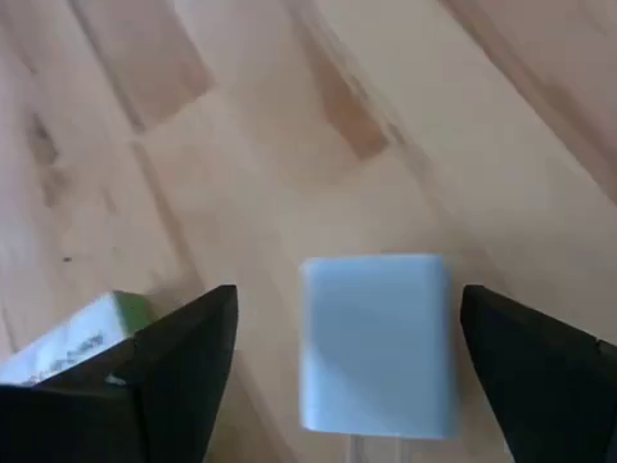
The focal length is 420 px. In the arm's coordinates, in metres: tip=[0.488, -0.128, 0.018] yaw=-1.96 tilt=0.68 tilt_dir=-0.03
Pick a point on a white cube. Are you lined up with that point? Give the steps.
White cube: pixel (373, 341)
Spot straight below the gripper: (359, 307)
Offset right in the image ≈ 0.004 m
Offset up in the image ≈ -0.009 m
Image right, in the arm's axes = (cos(yaw), sin(yaw)) = (cos(-1.96), sin(-1.96)) = (-0.379, -0.925)
Image up, in the arm's axes = (-sin(yaw), cos(yaw)) = (0.925, -0.379)
Move = offset right × image right + offset up × image up = 0.004 × (-0.379, -0.925) + (-0.009) × (0.925, -0.379) = (-0.010, 0.000) m
New position = tip + move = (0.488, -0.128) + (-0.010, 0.000) = (0.478, -0.128) m
Length of the move = √((-0.010)² + 0.000²) = 0.010 m
Lined up (within 0.02 m)? 0.010 < 0.02, so yes
